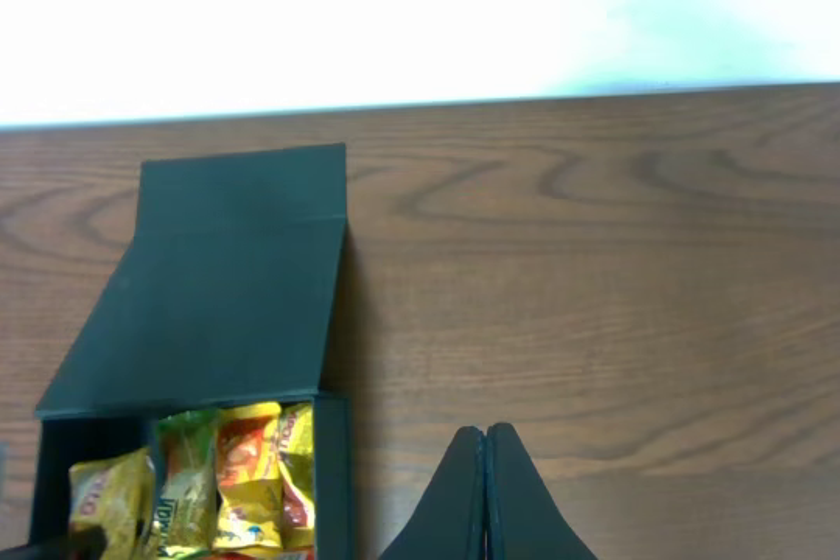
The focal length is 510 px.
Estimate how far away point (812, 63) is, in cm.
47.5
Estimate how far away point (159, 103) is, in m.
0.49
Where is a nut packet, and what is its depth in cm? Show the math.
Position in the image: (249, 479)
Edges: (218, 479), (279, 479)
Size in pixels = 279 - 218 = 61 px
Real size ≈ 4.3 cm
Distance from the camera = focal length × real size / size in pixels = 510 × 4.3 / 61 = 36.0 cm
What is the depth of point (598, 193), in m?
0.47
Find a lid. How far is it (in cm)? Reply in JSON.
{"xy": [204, 335], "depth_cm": 38.6}
